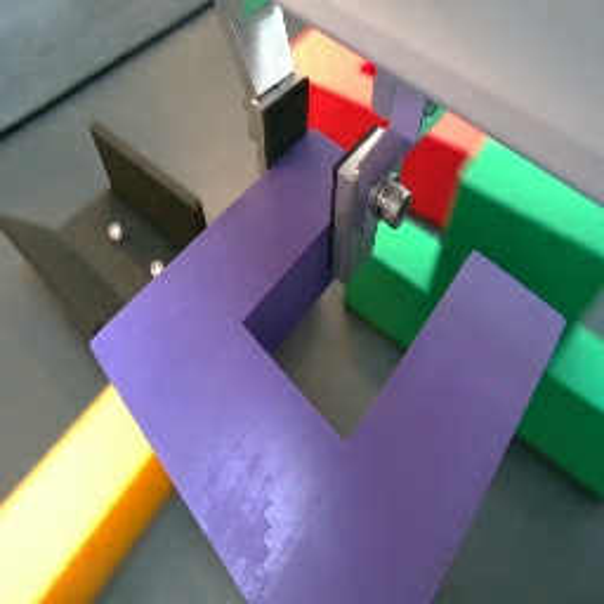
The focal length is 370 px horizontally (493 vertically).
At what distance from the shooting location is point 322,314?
0.810 ft

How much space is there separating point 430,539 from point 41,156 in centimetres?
40.2

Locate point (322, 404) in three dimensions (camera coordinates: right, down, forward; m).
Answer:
(0.016, 0.045, 0.216)

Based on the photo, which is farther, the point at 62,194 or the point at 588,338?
the point at 62,194

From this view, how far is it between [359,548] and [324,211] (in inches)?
3.42

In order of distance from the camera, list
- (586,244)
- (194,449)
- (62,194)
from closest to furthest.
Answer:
(194,449)
(586,244)
(62,194)

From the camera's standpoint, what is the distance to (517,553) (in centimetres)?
17.6

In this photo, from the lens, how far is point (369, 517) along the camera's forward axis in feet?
0.299

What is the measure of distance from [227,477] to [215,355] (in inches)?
1.14

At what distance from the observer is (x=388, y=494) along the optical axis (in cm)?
9.4

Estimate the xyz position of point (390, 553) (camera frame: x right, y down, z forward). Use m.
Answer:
(0.023, 0.045, 0.088)

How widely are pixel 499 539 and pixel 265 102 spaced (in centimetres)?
18.6

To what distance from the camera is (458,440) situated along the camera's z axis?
0.099 meters

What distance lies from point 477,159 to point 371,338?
0.106 metres

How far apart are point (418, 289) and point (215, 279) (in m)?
0.118

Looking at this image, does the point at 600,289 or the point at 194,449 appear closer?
the point at 194,449

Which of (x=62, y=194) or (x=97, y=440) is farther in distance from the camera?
(x=62, y=194)

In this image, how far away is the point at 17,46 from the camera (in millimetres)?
368

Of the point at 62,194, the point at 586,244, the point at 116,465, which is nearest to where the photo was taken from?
the point at 586,244

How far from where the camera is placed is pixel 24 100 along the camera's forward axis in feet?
1.202

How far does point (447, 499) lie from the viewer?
0.093 meters

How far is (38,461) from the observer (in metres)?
0.205

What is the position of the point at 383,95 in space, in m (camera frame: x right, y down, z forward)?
(0.030, -0.053, 0.125)
